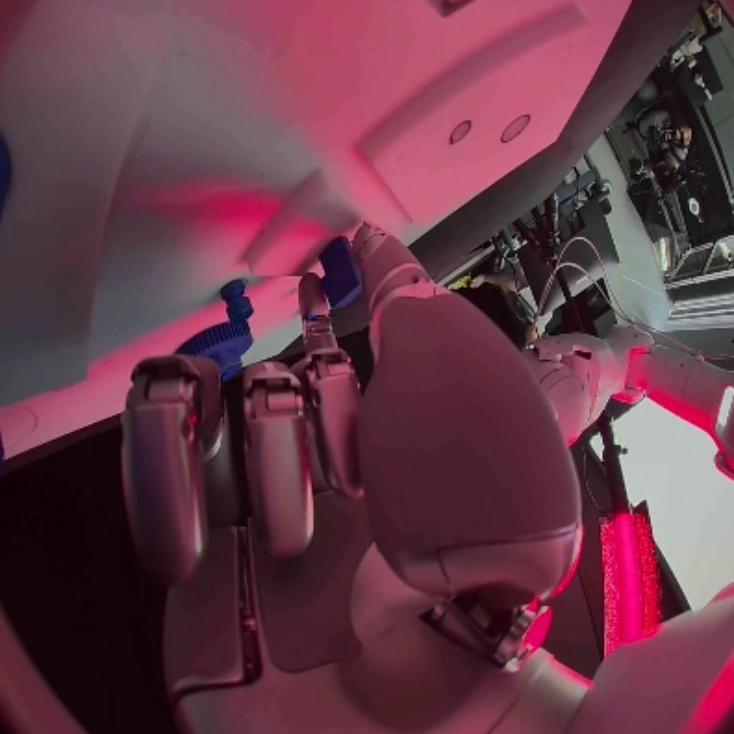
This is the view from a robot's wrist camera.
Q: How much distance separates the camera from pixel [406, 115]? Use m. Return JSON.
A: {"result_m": 0.077}
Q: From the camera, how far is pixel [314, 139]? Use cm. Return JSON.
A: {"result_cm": 7.1}
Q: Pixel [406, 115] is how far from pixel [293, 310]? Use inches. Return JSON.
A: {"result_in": 6.6}
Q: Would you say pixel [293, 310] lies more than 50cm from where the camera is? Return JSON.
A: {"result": false}
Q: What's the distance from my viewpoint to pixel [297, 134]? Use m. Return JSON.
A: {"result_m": 0.065}
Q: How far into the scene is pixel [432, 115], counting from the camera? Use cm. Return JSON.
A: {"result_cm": 7.6}
